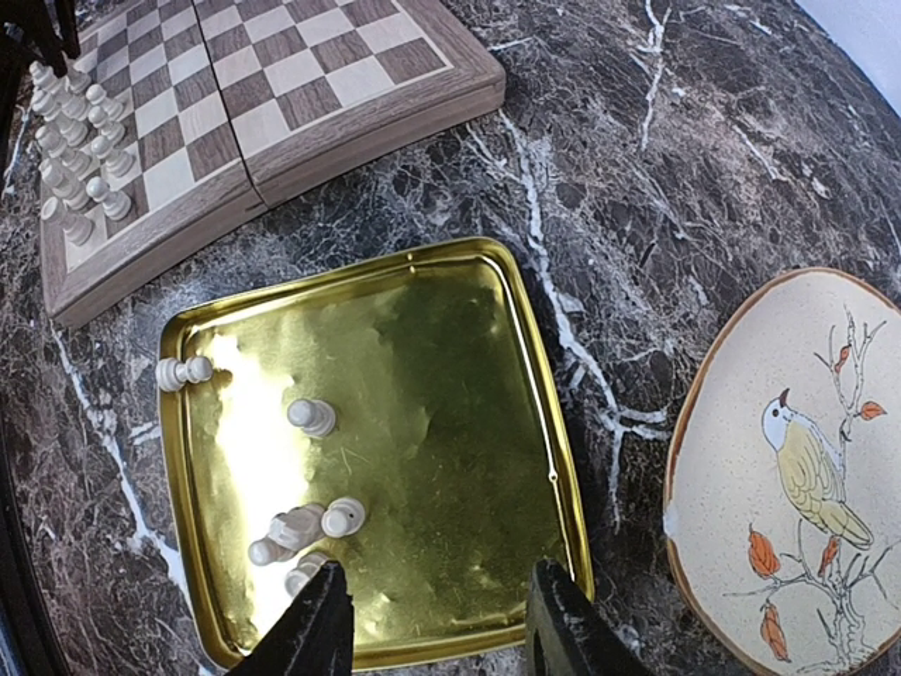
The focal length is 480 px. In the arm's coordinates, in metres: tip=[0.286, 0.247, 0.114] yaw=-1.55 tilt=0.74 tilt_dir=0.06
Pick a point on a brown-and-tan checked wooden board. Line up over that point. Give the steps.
Brown-and-tan checked wooden board: pixel (258, 99)
Where the gripper would land: (450, 533)
Gap right in the image ≈ -0.101 m
Gap up in the image ≈ 0.218 m
Image right, in the arm's axes = (cos(yaw), sin(yaw)) = (cos(-1.55), sin(-1.55)) = (0.021, -1.000)
Image up, in the arm's axes = (-sin(yaw), cos(yaw)) = (1.000, 0.021)
Move = gap right × image right + gap up × image up = -0.101 × (0.021, -1.000) + 0.218 × (1.000, 0.021) = (0.216, 0.106) m
Target = tip + move = (0.286, 0.247) + (0.216, 0.106) = (0.502, 0.353) m
Distance to move = √(0.216² + 0.106²) = 0.241 m
Lined up before the move (within 0.02 m)? 0.241 ≥ 0.02, so no
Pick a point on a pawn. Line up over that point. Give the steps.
Pawn: pixel (307, 414)
Where the gripper would land: (450, 533)
Gap right in the image ≈ -0.057 m
Gap up in the image ≈ 0.049 m
Image right, in the arm's axes = (cos(yaw), sin(yaw)) = (cos(-1.55), sin(-1.55)) = (0.021, -1.000)
Image up, in the arm's axes = (-sin(yaw), cos(yaw)) = (1.000, 0.021)
Move = gap right × image right + gap up × image up = -0.057 × (0.021, -1.000) + 0.049 × (1.000, 0.021) = (0.048, 0.058) m
Target = tip + move = (0.286, 0.247) + (0.048, 0.058) = (0.334, 0.305) m
Distance to move = √(0.048² + 0.058²) = 0.075 m
Lined up before the move (within 0.02 m)? 0.075 ≥ 0.02, so no
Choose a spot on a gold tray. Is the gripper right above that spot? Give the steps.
Gold tray: pixel (417, 341)
Where the gripper would land: (450, 533)
Gap right in the image ≈ -0.013 m
Gap up in the image ≈ 0.083 m
Image right, in the arm's axes = (cos(yaw), sin(yaw)) = (cos(-1.55), sin(-1.55)) = (0.021, -1.000)
Image up, in the arm's axes = (-sin(yaw), cos(yaw)) = (1.000, 0.021)
Move = gap right × image right + gap up × image up = -0.013 × (0.021, -1.000) + 0.083 × (1.000, 0.021) = (0.083, 0.015) m
Target = tip + move = (0.286, 0.247) + (0.083, 0.015) = (0.369, 0.262) m
Distance to move = √(0.083² + 0.015²) = 0.084 m
Lined up (within 0.02 m)? 0.084 ≥ 0.02, so no
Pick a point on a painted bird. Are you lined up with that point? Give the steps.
Painted bird: pixel (811, 465)
Where the gripper would land: (450, 533)
Gap right in the image ≈ 0.173 m
Gap up in the image ≈ 0.015 m
Image right, in the arm's axes = (cos(yaw), sin(yaw)) = (cos(-1.55), sin(-1.55)) = (0.021, -1.000)
Image up, in the arm's axes = (-sin(yaw), cos(yaw)) = (1.000, 0.021)
Move = gap right × image right + gap up × image up = 0.173 × (0.021, -1.000) + 0.015 × (1.000, 0.021) = (0.019, -0.173) m
Target = tip + move = (0.286, 0.247) + (0.019, -0.173) = (0.305, 0.074) m
Distance to move = √(0.019² + (-0.173)²) = 0.174 m
Lined up (within 0.02 m)? 0.174 ≥ 0.02, so no
